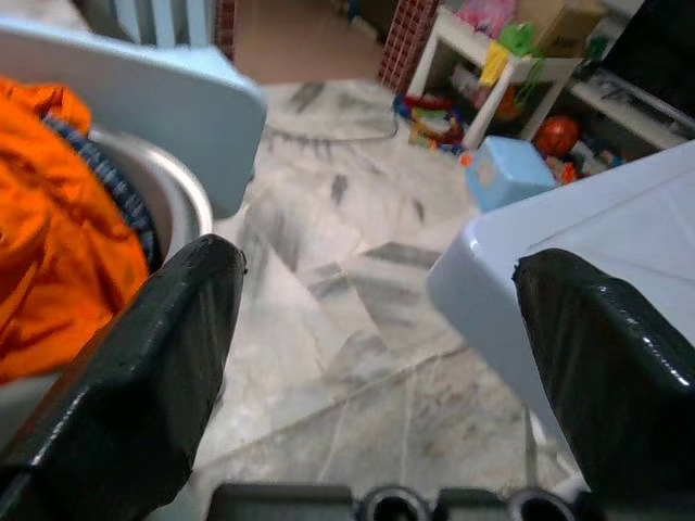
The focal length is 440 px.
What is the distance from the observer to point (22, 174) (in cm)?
38.3

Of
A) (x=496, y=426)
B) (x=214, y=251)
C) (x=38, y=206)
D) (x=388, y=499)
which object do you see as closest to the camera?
(x=388, y=499)

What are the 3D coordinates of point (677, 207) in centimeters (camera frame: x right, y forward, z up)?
(22.1, 29.3, 3.0)

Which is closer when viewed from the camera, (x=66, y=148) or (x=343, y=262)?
(x=66, y=148)

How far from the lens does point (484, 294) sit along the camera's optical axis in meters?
0.21

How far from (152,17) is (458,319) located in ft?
4.28

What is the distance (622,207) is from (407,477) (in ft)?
2.55

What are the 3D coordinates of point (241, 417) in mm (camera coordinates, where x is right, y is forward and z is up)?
(-209, 876, -327)

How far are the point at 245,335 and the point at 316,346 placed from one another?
16.4 centimetres

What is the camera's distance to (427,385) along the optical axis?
103.5 centimetres

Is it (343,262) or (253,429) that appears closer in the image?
(253,429)

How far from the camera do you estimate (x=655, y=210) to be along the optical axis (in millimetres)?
281

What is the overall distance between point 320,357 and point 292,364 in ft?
0.23

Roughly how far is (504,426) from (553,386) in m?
1.05

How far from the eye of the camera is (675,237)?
26.8 centimetres

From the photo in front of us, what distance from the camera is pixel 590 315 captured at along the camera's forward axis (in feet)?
0.24

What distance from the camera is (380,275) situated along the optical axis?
1.24 meters

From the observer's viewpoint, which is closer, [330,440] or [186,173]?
[186,173]

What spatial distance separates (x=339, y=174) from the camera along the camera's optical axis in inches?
59.74

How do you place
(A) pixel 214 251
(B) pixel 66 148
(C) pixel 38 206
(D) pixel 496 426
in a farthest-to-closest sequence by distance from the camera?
(D) pixel 496 426
(B) pixel 66 148
(C) pixel 38 206
(A) pixel 214 251

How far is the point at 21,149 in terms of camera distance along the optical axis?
393 millimetres

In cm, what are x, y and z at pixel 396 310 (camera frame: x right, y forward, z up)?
(13.4, 116.6, -15.2)

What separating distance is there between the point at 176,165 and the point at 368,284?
791 mm
